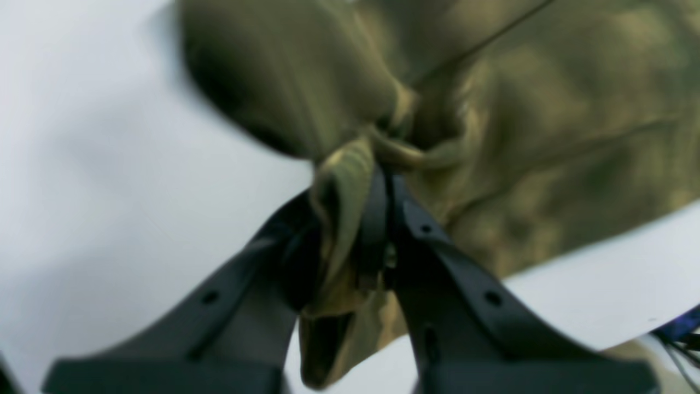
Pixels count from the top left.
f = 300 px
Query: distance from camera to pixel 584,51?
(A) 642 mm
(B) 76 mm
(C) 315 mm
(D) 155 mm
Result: (D) 155 mm
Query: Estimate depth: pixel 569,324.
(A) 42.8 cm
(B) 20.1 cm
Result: (B) 20.1 cm
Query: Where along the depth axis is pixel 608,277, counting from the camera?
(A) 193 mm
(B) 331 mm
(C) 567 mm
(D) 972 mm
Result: (A) 193 mm
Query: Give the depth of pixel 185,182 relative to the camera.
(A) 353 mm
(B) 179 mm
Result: (B) 179 mm
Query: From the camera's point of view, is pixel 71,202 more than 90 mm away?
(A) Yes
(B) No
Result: (A) Yes
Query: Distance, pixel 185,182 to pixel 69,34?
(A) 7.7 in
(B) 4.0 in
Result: (B) 4.0 in
